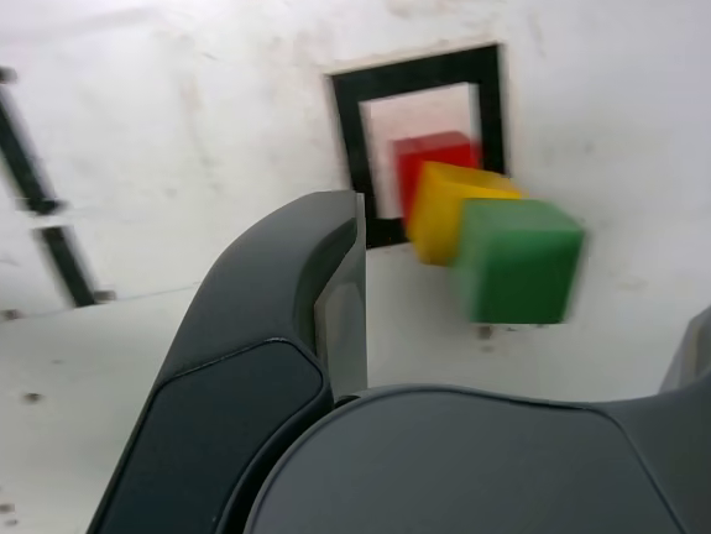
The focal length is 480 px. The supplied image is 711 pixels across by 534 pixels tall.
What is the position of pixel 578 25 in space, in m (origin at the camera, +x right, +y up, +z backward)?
(0.118, 0.128, -0.252)

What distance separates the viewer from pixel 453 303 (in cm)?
31.8

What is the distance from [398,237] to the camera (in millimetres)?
297

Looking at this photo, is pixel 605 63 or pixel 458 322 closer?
pixel 605 63

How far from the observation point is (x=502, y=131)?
0.897 ft

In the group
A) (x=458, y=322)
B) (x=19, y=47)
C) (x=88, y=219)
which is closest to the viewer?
(x=19, y=47)

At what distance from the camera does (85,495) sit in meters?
0.372

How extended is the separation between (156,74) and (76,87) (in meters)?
0.044

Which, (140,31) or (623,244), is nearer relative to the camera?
(140,31)

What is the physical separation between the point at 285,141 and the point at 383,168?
0.192 feet

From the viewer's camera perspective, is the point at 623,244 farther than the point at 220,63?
Yes

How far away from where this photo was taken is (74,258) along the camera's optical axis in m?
0.291

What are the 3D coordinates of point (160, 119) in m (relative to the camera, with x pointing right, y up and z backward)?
(-0.107, 0.081, -0.261)

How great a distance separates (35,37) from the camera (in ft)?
0.791

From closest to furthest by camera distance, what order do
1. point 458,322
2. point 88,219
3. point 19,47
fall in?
point 19,47, point 88,219, point 458,322

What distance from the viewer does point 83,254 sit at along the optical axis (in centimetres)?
29.0

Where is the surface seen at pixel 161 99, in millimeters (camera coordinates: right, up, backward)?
(-105, 91, -257)

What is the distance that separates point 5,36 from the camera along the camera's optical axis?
0.240m

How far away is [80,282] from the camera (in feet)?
0.978

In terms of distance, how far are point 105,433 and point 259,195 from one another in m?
0.216

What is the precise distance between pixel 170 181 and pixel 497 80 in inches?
7.57

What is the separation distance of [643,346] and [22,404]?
1.434ft

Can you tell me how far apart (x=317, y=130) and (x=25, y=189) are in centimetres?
17.2
